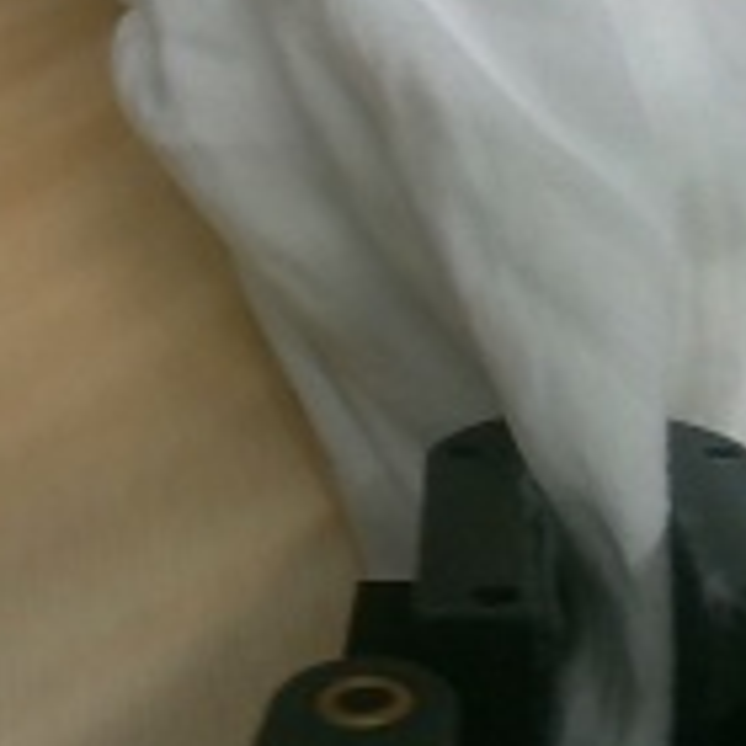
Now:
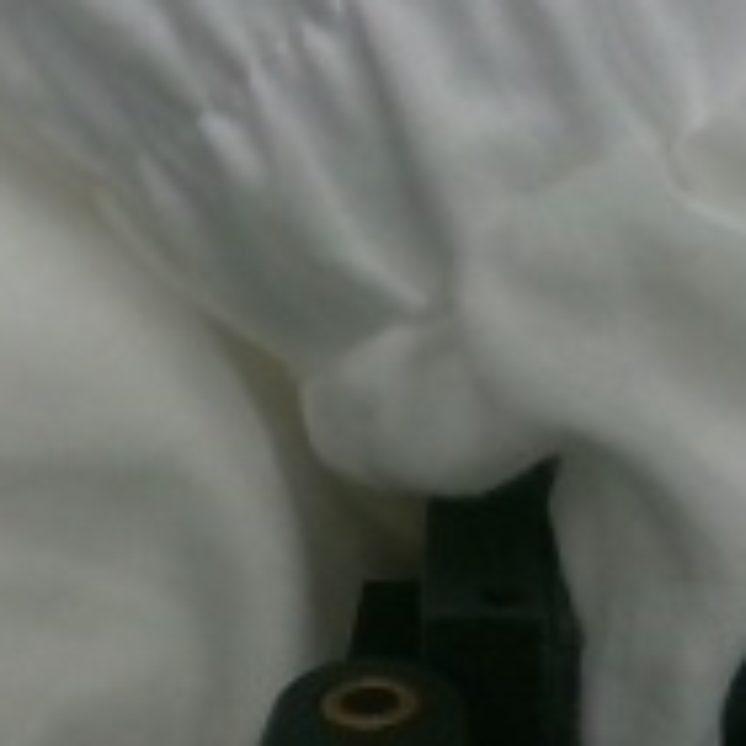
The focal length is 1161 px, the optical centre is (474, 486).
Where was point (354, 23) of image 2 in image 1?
out of view
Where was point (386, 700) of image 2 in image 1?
on the gripper
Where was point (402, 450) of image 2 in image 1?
moved
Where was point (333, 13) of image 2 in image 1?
out of view
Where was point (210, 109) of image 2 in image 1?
out of view
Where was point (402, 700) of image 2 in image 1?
on the gripper
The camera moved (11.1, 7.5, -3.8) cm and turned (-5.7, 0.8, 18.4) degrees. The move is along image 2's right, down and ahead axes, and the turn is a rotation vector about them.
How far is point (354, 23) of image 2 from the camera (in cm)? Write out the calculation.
Match in image 1: out of view, so can't triangulate
Estimated depth ≈ 10.0 cm
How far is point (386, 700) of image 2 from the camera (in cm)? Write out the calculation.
Match in image 1: it moves with the camera, so can't triangulate
Estimated depth ≈ 7.7 cm
